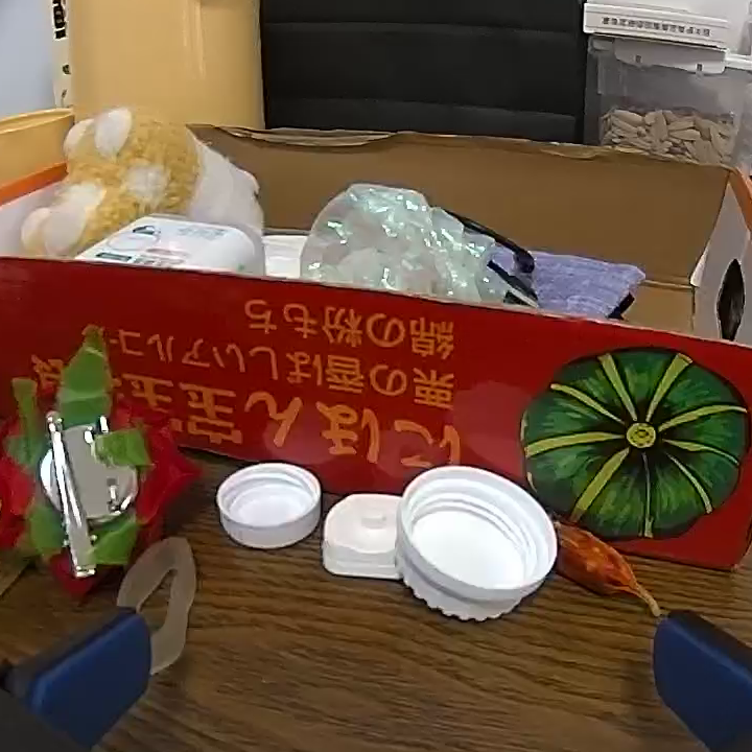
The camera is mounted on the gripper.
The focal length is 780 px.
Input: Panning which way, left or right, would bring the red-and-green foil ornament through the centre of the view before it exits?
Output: Left
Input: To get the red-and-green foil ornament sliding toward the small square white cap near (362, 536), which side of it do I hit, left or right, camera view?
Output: Left
